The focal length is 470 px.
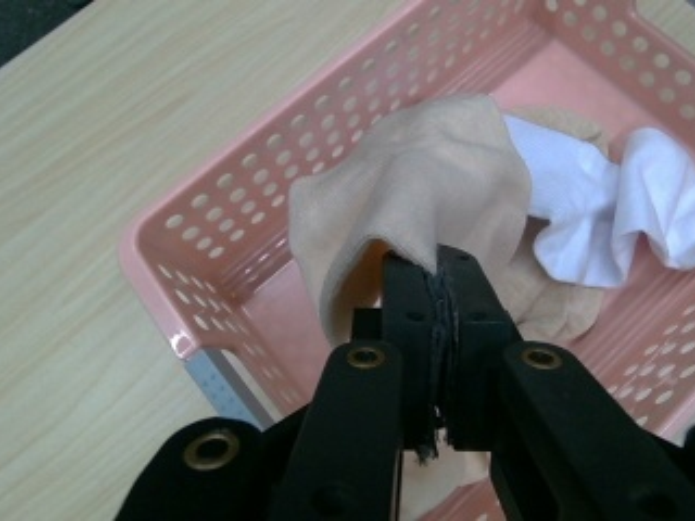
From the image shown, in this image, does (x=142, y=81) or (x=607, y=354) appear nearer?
(x=607, y=354)

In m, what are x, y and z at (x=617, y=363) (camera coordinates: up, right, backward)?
(-0.055, 0.145, -0.241)

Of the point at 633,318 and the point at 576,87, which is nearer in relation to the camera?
the point at 633,318

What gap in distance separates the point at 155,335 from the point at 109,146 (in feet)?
0.440

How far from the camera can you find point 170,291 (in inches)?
8.17

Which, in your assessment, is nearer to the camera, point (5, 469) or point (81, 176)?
point (5, 469)

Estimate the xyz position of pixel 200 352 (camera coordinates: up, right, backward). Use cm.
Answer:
(-3.7, -5.8, -19.3)

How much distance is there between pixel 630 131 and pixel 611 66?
0.140 ft

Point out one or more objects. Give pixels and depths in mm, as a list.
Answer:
- pink basket (250, 205): 259 mm

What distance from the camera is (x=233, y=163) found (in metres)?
0.223

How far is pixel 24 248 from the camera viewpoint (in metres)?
0.312

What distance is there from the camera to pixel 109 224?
0.309 metres

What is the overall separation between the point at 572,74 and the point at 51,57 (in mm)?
363

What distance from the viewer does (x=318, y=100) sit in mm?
232

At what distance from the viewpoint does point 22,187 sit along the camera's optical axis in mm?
324

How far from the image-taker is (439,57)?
27.1cm

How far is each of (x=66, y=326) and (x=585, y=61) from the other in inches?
14.38

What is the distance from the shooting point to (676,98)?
25.9 centimetres
